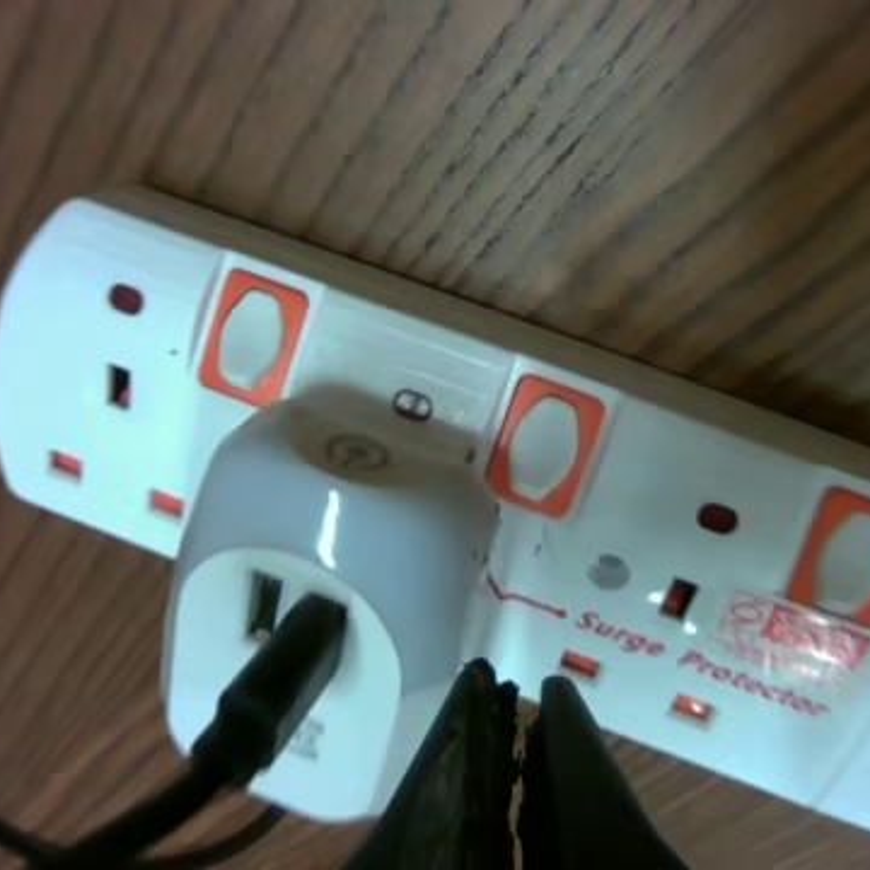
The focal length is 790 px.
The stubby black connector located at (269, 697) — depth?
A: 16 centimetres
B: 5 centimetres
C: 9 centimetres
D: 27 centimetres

C

